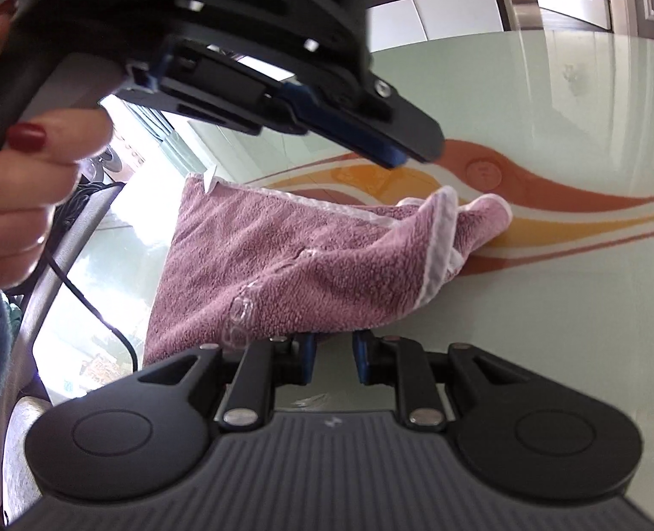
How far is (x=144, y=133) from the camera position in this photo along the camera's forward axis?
217.4 centimetres

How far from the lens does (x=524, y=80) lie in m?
0.240

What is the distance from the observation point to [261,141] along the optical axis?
39.4 centimetres

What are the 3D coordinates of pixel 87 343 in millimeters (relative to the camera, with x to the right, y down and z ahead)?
(-309, 103, 315)

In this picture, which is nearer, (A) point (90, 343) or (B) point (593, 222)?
(B) point (593, 222)

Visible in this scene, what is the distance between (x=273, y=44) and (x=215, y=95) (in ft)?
0.189

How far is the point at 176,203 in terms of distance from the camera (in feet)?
1.328

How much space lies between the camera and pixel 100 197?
101.1cm

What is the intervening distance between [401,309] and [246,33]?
118mm

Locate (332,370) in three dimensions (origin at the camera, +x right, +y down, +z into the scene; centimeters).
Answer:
(0.3, 5.7, 16.6)

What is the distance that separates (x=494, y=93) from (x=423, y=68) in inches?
5.18

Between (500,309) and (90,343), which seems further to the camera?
(90,343)

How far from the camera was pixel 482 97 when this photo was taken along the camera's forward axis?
0.819ft

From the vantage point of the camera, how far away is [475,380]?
0.068 metres

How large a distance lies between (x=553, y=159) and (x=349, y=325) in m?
0.185

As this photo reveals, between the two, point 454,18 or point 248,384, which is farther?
point 454,18

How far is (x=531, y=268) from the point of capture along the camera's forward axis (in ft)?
0.471

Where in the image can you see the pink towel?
(288,268)
